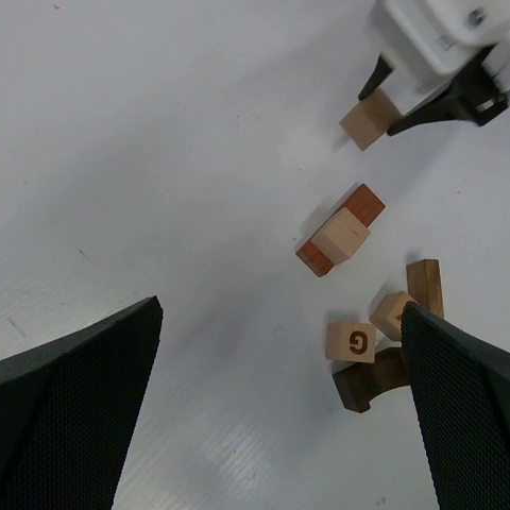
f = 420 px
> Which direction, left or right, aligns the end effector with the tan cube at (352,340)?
right
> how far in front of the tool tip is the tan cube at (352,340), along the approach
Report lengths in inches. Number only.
2.9
